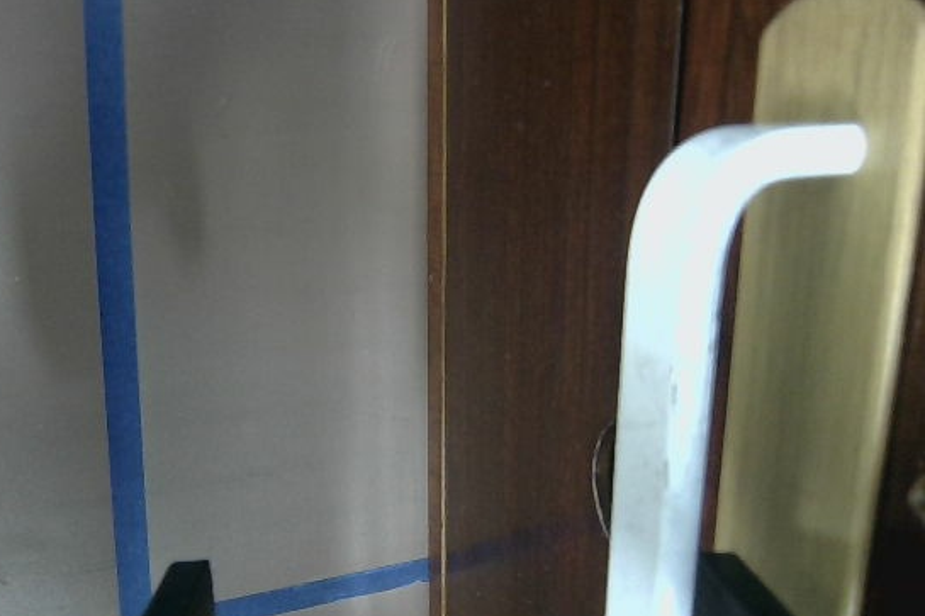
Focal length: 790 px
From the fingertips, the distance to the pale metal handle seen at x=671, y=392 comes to 69 millimetres.
